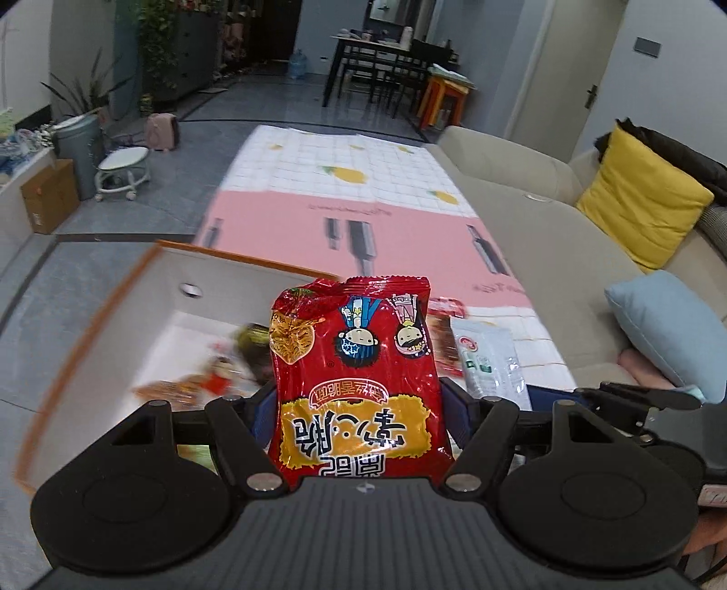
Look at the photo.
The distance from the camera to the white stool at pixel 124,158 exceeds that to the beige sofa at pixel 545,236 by 39 cm.
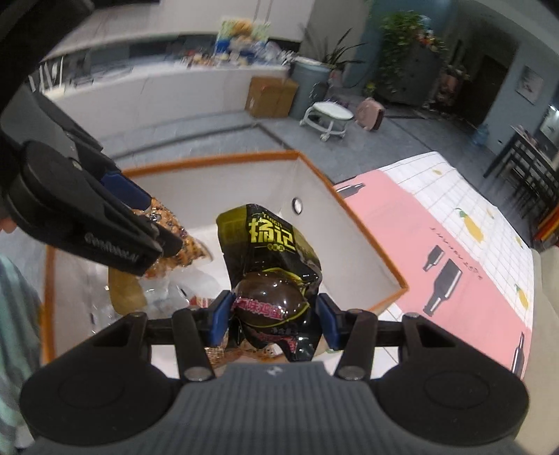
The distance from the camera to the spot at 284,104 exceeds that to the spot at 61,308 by 137 cm.
